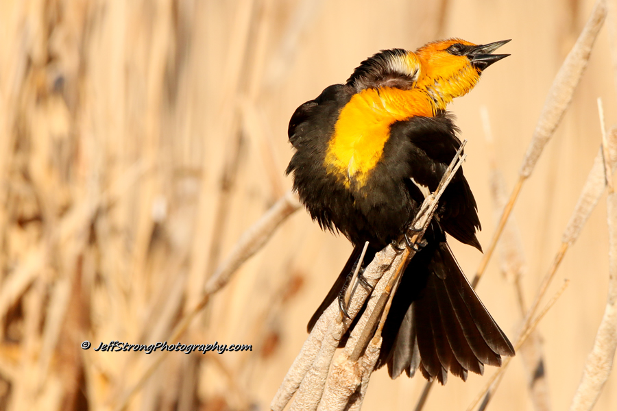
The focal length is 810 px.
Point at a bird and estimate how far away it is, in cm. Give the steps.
Location: (389, 188)
Opposite edges: (376, 54), (441, 383)
Span in the image = sqrt((441 - 376)^2 + (383 - 54)^2) = 335 px
Real span ≈ 17.5 cm
Depth = focal length * real span / span in the image = 810 * 17.5 / 335 = 42.3 cm
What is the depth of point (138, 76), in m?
0.530
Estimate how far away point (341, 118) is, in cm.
42.3
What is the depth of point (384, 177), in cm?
41.1
